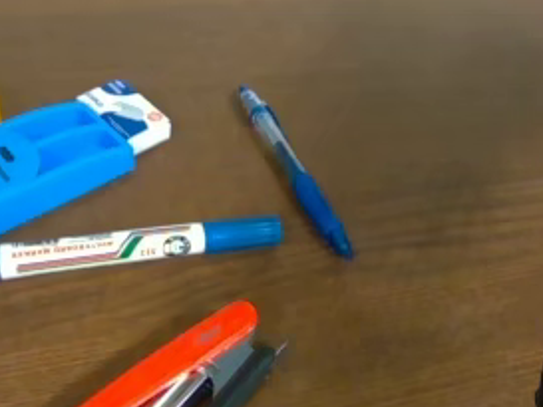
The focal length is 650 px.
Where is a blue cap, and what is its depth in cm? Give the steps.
Pixel: (247, 233)
Endpoints: (208, 238), (281, 230)
Apparent size = √((281 − 208)² + (238 − 230)²) = 73 px
Physical size ≈ 3.6 cm
Distance = focal length × physical size / apparent size = 650 × 3.6 / 73 = 32.1 cm
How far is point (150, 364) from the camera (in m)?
0.245
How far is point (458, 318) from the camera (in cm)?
29.9
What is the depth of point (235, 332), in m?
0.257
